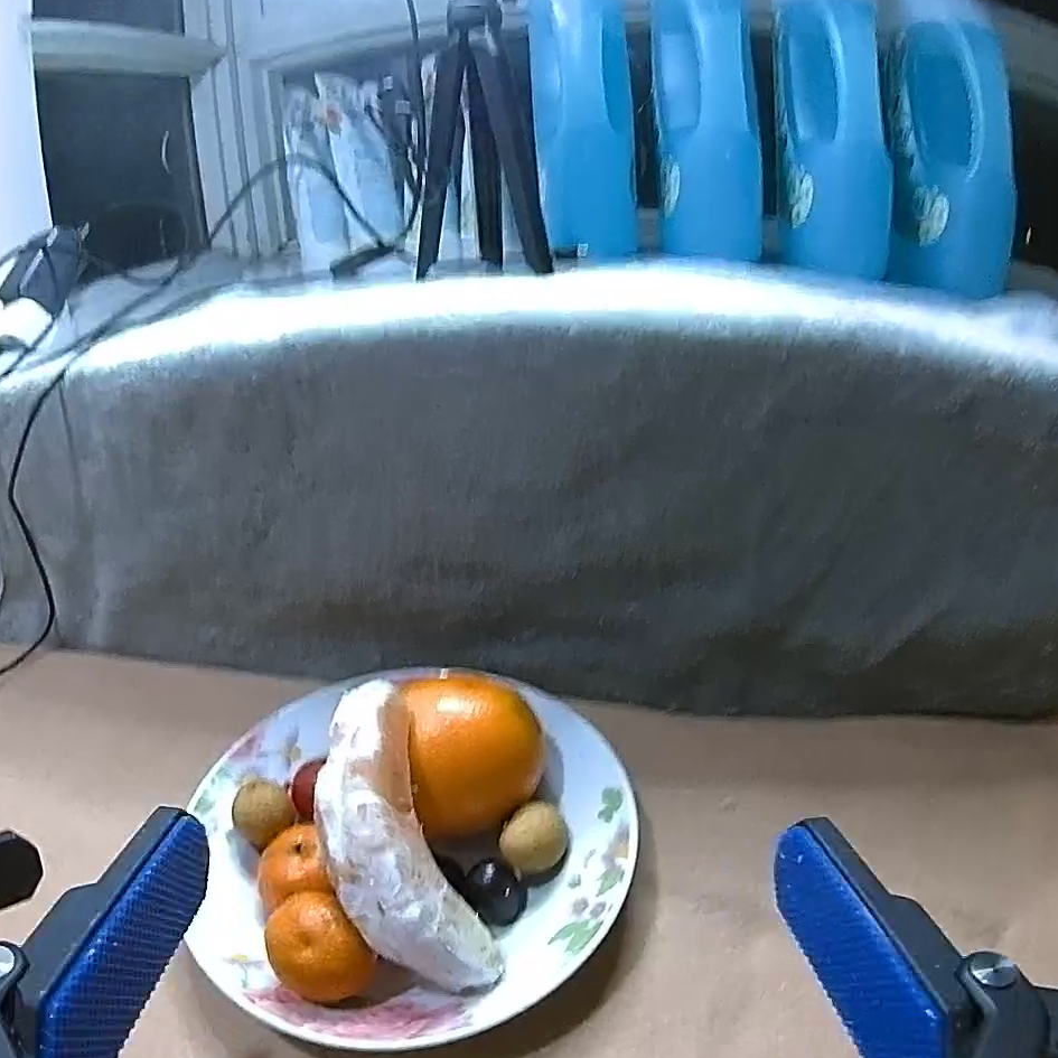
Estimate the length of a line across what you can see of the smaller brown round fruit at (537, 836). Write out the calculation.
Physical span ≈ 2.5 cm
Opposite edges: (509, 862), (560, 816)
Apparent span = sqrt((560 - 509)^2 + (862 - 816)^2) = 69 px
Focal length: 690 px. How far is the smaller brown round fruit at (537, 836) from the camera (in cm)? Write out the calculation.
Distance = focal length * physical span / apparent span = 690 * 2.5 / 69 = 25.0 cm
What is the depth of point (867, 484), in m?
0.236
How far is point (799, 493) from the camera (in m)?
0.247
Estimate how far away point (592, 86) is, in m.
0.363
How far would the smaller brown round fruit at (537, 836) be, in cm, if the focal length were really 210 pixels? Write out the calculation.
Distance = focal length * physical span / apparent span = 210 * 2.5 / 69 = 7.6 cm
